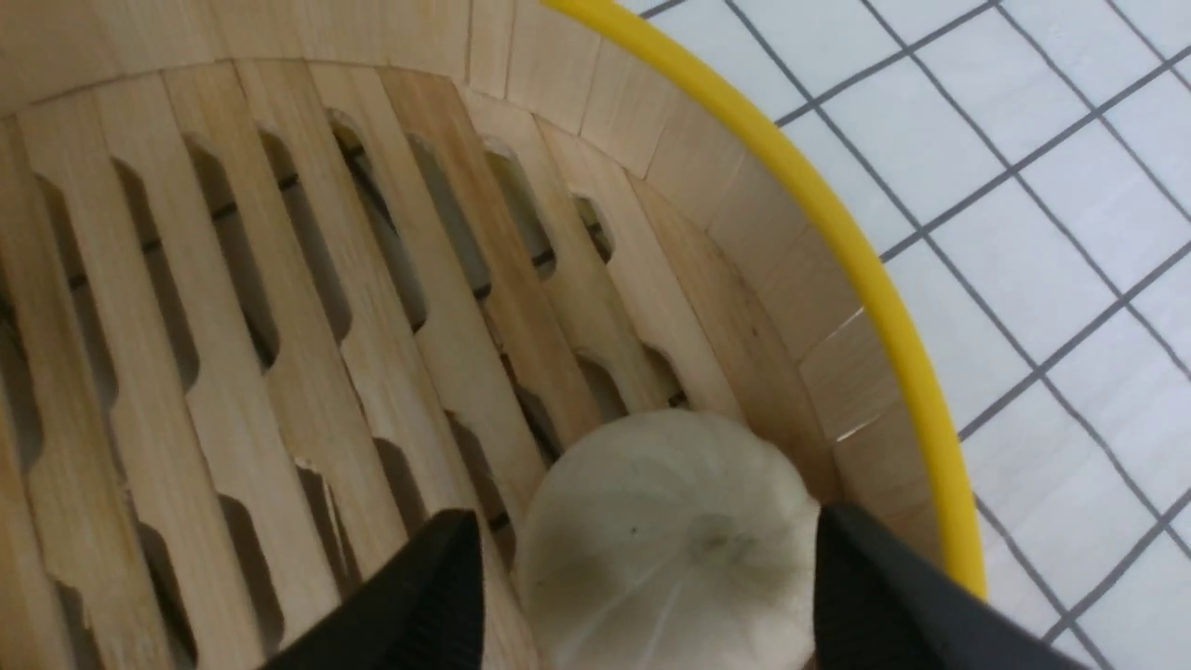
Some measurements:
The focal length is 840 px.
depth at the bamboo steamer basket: 0.177m
